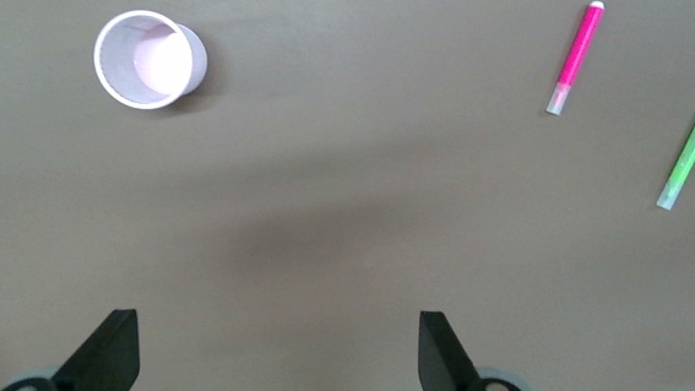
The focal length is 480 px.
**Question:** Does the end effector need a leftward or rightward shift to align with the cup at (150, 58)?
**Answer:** left

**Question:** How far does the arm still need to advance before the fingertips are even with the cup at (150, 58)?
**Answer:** 36.7 centimetres

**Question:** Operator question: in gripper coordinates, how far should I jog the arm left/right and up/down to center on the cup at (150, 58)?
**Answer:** 16.6 centimetres left, 12.3 centimetres up

